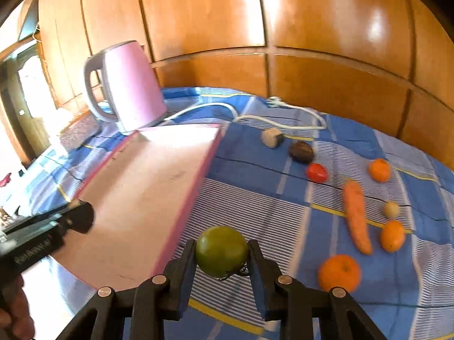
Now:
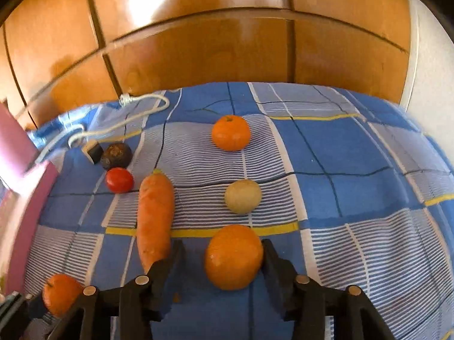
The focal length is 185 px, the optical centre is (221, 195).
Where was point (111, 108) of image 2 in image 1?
[261, 103]
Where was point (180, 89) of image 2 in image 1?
[326, 115]
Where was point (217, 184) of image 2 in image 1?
[374, 198]
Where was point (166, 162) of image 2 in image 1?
[342, 173]
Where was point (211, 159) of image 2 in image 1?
[369, 182]
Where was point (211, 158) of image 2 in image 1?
[369, 181]
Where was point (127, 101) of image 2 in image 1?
[278, 103]
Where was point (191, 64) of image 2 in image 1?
[337, 96]
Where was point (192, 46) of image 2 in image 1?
[342, 83]
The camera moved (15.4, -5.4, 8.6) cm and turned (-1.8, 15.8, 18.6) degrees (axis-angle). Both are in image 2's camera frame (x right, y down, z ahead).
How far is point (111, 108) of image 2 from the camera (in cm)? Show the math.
Same point in image 1: (261, 103)
Lens distortion: too large to triangulate
Depth ~ 33.1 cm
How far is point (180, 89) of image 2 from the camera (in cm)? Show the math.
Same point in image 1: (326, 115)
Lens distortion: too large to triangulate
Depth ~ 31.9 cm
